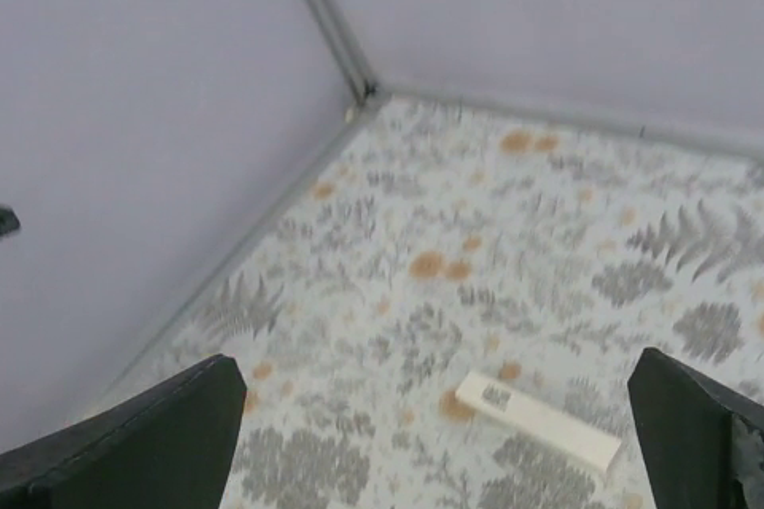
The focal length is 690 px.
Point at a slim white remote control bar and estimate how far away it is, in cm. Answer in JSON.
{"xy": [561, 431], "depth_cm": 58.6}
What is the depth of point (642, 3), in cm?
67.4
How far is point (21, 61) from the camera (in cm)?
70.2
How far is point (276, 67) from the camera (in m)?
0.940
